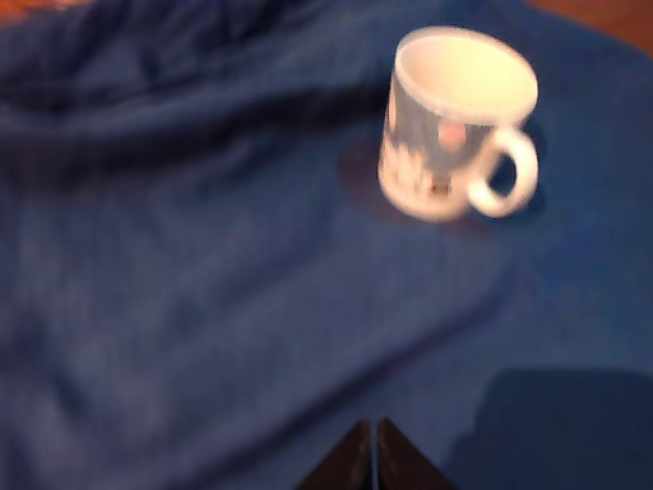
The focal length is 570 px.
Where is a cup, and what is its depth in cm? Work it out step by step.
Location: (463, 96)
Opposite edges: (457, 28), (457, 215)
Apparent size = 215 - 28 = 187 px
True size ≈ 10.9 cm
Distance = focal length · true size / apparent size = 570 · 10.9 / 187 = 33.2 cm
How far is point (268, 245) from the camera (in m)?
0.323
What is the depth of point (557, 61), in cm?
44.5
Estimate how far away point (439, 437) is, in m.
0.275
